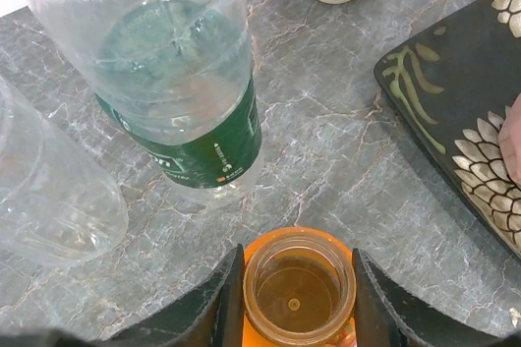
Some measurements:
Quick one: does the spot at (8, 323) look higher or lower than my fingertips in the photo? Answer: lower
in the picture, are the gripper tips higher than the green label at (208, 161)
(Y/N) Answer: N
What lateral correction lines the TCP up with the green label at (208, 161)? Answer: 0.041 m left
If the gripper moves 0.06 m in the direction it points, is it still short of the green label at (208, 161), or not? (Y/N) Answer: N
